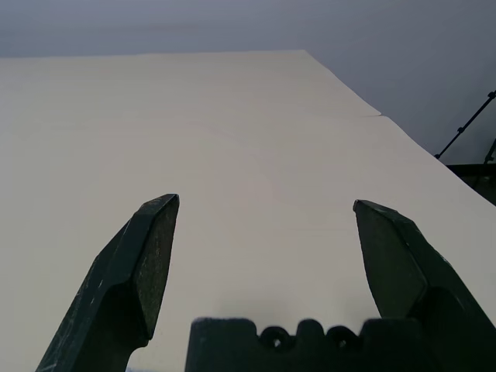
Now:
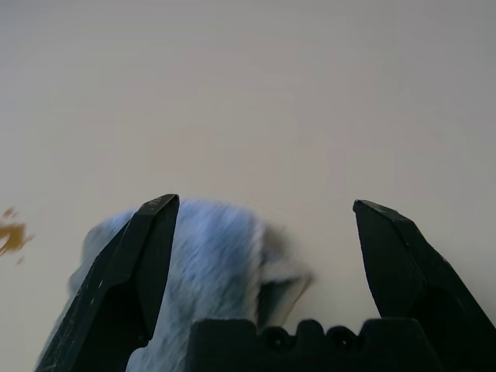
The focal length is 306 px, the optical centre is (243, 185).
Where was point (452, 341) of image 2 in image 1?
on the gripper
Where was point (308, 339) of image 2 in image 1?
on the gripper
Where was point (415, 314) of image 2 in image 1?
on the gripper
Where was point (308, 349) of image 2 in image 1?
on the gripper
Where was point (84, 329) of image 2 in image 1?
on the gripper
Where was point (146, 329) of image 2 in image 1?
on the gripper
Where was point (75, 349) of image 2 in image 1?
on the gripper
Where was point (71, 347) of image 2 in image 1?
on the gripper
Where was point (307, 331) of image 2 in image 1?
on the gripper
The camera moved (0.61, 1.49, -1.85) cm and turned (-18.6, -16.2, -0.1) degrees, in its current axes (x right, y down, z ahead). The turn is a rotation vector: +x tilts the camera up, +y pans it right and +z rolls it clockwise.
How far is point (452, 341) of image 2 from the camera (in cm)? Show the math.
Match in image 1: it moves with the camera, so can't triangulate
Depth by eye ~ 6.9 cm
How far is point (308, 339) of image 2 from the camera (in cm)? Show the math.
Match in image 1: it moves with the camera, so can't triangulate
Depth by eye ~ 5.9 cm
